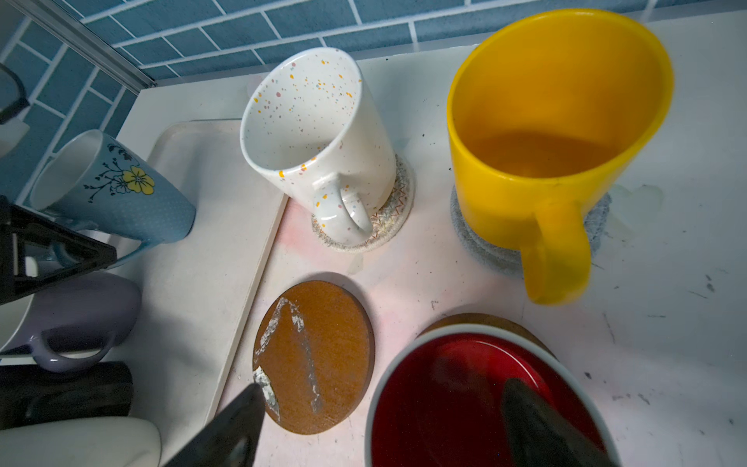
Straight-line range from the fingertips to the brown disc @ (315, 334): 13.3 cm.
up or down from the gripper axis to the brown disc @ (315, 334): Down.
